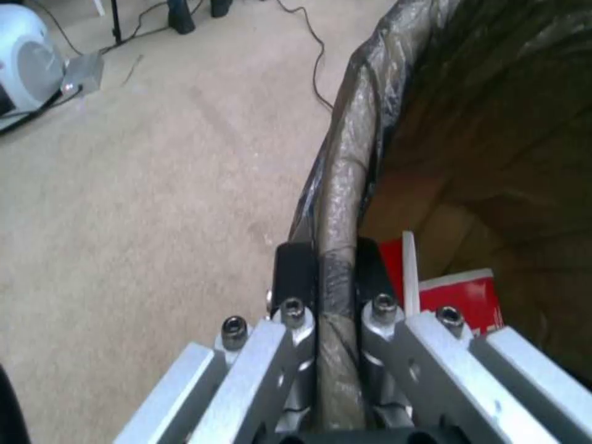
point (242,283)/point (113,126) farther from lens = point (113,126)
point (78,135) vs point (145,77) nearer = point (78,135)
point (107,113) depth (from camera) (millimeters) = 1104
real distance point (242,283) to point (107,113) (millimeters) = 835
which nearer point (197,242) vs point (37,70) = point (197,242)
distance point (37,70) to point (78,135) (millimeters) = 294
